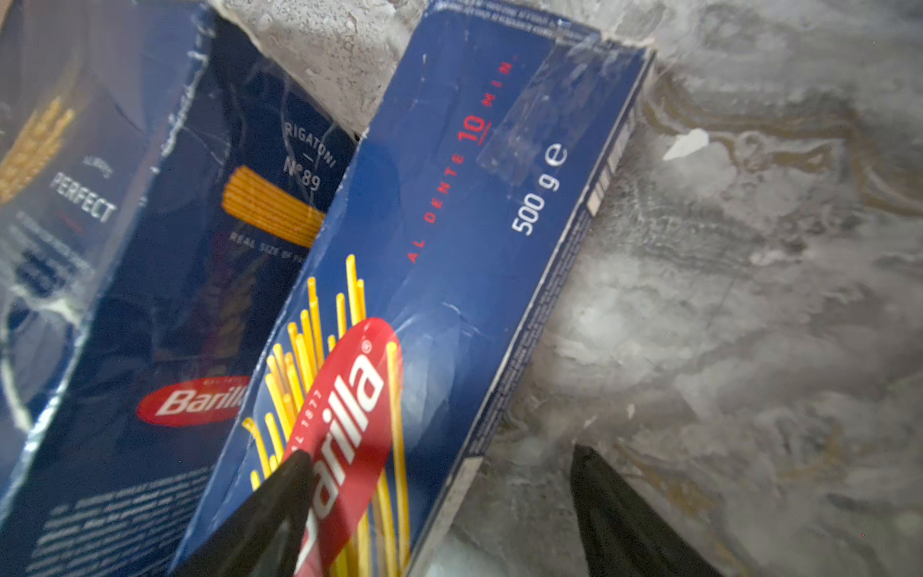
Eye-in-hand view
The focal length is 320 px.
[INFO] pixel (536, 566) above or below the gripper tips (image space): below
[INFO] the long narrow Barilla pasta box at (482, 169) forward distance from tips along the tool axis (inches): 0.9
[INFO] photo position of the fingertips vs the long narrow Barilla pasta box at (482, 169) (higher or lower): lower
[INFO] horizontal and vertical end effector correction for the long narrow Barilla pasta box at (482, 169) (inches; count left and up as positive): (-0.5, +2.9)
